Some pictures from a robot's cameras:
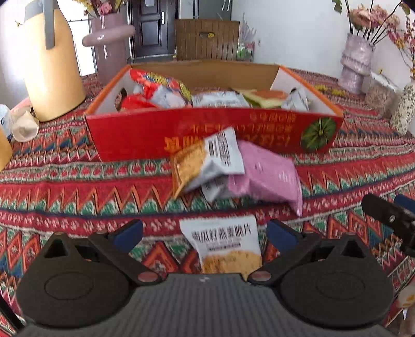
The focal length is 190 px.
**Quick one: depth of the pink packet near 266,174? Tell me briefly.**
The depth is 17.7 cm.

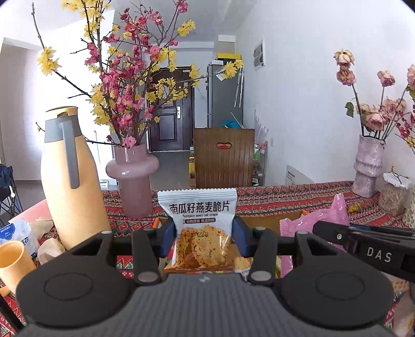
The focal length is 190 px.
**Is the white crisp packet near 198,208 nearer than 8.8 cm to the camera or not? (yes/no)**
no

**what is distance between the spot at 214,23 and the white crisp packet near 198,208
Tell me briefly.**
~362.6 cm

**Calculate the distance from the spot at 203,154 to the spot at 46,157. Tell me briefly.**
They're about 98.7 cm apart.

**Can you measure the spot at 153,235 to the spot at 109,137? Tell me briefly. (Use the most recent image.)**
That's roughly 41.1 cm.

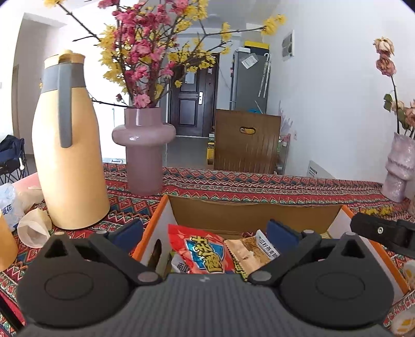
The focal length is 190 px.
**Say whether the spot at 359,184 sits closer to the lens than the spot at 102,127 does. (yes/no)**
yes

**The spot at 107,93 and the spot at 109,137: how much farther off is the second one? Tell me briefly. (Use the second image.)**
12.2 cm behind.

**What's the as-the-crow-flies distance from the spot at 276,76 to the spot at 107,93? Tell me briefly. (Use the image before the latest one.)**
Best guess: 180.1 cm.

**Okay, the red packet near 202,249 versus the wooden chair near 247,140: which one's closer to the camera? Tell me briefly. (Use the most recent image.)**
The red packet is closer.

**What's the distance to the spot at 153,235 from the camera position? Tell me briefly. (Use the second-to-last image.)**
10.3 cm, roughly.

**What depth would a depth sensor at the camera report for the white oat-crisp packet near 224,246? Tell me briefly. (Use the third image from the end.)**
It's about 14.3 cm away.

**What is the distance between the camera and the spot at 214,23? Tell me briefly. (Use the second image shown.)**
I'd estimate 264.5 cm.

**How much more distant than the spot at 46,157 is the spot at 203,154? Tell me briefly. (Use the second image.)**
Roughly 93.6 cm.

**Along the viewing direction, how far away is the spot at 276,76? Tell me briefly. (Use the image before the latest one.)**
It's roughly 165.8 cm from the lens.

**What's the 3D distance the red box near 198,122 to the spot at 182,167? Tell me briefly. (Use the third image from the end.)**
I'd say 5.0 cm.

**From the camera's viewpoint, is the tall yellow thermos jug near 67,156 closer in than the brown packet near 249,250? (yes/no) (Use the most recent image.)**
no

